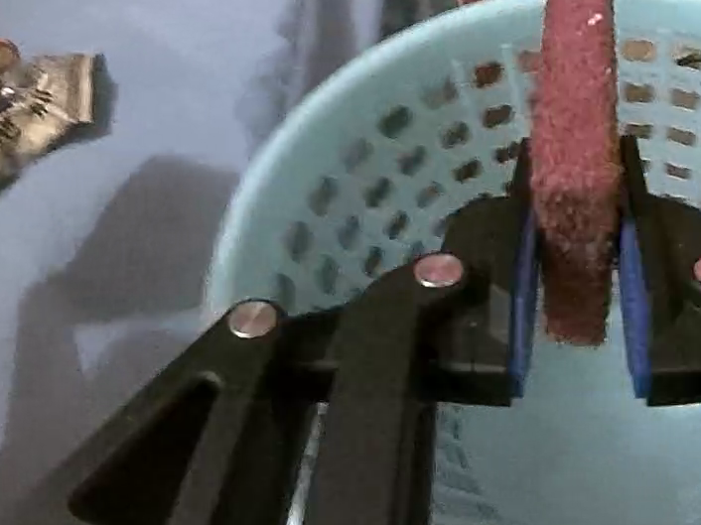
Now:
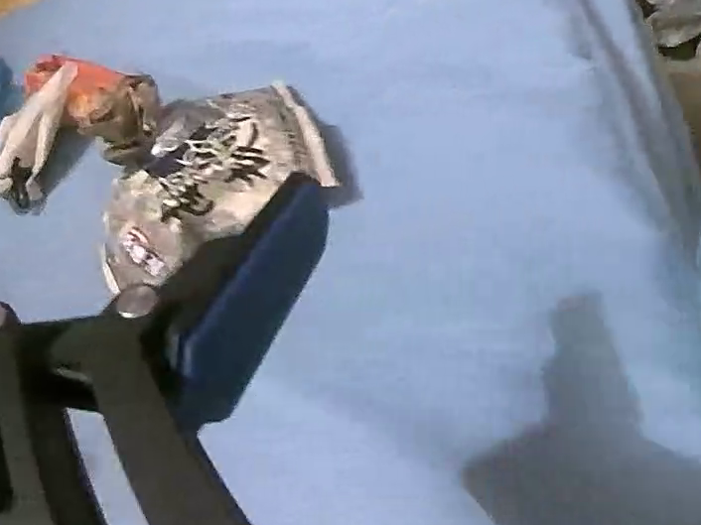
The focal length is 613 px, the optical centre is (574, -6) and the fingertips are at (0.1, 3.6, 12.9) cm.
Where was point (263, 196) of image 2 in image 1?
[51, 128]
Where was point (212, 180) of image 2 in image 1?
[20, 114]
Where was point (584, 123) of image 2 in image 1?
[251, 88]
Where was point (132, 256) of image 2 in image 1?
out of view
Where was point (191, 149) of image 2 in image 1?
[18, 94]
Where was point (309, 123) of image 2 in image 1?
[87, 76]
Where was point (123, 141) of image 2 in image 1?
out of view
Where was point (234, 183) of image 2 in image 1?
[32, 117]
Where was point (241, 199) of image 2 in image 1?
[37, 129]
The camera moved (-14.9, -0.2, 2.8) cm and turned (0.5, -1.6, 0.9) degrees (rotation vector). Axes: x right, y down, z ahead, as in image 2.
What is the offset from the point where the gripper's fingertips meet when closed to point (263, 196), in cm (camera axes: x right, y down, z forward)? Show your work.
In image 1: (51, 128)
Lens distortion: too large to triangulate
Depth by eye ≈ 20.6 cm
Right of the camera ≈ -12.1 cm
Down from the camera ≈ 7.9 cm
Offset = (right, down, depth) - fingertips = (-12.1, 7.9, 20.6) - (0.1, 3.6, 12.9) = (-12.2, 4.3, 7.7) cm
Between the fingers? no
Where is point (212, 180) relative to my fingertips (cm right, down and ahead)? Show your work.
In image 1: (20, 114)
Lens distortion: too large to triangulate
Depth by eye ≈ 20.2 cm
Right of the camera ≈ -14.2 cm
Down from the camera ≈ 7.3 cm
Offset = (right, down, depth) - fingertips = (-14.2, 7.3, 20.2) - (0.1, 3.6, 12.9) = (-14.3, 3.7, 7.3) cm
Between the fingers? no
